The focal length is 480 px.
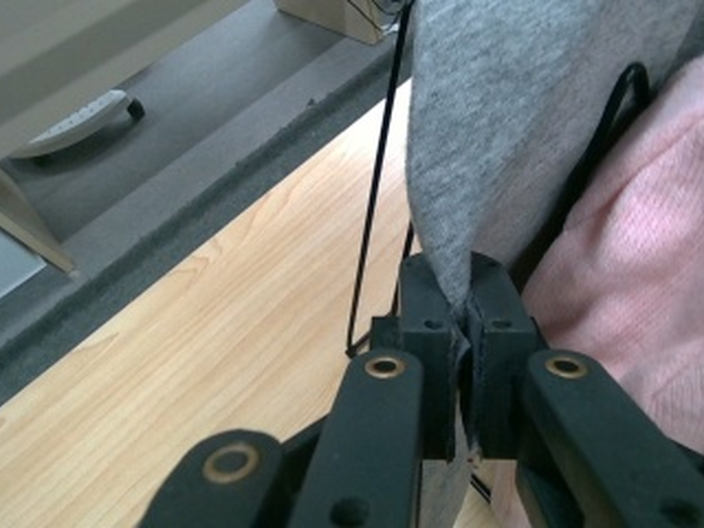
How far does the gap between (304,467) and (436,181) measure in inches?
1.99

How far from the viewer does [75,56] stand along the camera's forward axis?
43.31 inches

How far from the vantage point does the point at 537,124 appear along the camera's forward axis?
3.25 inches

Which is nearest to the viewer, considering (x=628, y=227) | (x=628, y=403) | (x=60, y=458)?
(x=628, y=403)

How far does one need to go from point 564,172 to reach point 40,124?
4.243ft

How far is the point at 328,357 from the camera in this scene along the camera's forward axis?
0.301 m

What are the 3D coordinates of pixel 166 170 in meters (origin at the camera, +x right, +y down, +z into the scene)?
(-0.548, -0.279, 1.472)

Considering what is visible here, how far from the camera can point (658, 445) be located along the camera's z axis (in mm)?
51

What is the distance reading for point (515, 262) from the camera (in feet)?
0.455

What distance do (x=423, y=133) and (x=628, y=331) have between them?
0.091 metres

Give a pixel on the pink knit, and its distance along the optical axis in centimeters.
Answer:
(702, 254), 10.9 centimeters

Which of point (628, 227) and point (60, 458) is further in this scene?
point (60, 458)

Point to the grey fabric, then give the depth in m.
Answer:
(504,141), 0.080 m

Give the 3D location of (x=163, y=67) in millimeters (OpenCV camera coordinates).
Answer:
(-698, -738, 1848)

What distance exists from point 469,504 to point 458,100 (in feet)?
0.714

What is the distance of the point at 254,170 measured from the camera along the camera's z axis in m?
1.368

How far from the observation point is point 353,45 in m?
1.617

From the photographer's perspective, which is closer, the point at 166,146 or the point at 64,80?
the point at 64,80

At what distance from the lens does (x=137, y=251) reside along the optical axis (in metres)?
1.303
